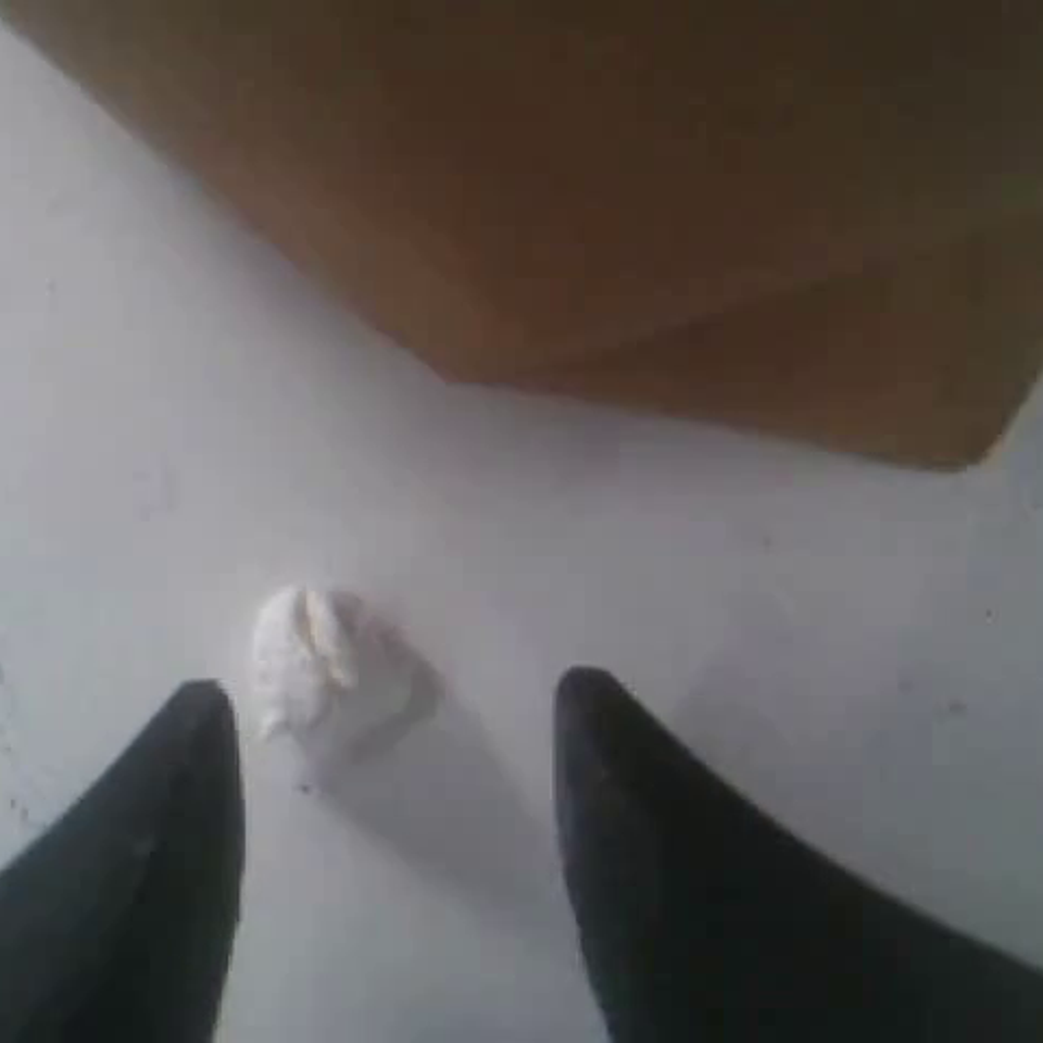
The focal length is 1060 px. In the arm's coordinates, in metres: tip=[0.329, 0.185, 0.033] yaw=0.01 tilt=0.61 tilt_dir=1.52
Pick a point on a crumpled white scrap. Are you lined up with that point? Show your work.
Crumpled white scrap: at (309, 655)
Spot straight below the gripper: (417, 778)
Gap right in the picture ≈ -0.015 m
Gap up in the picture ≈ 0.016 m
Picture right, in the arm's axes = (cos(yaw), sin(yaw)) = (cos(0.01), sin(0.01)) = (1.000, 0.010)
Picture up, in the arm's axes = (-sin(yaw), cos(yaw)) = (-0.010, 1.000)
Move = gap right × picture right + gap up × picture up = -0.015 × (1.000, 0.010) + 0.016 × (-0.010, 1.000) = (-0.015, 0.016) m
Goal = tip + move = (0.329, 0.185) + (-0.015, 0.016) = (0.314, 0.201) m
Distance to move = √((-0.015)² + 0.016²) = 0.022 m
Lined up (within 0.02 m)? 0.022 ≥ 0.02, so no
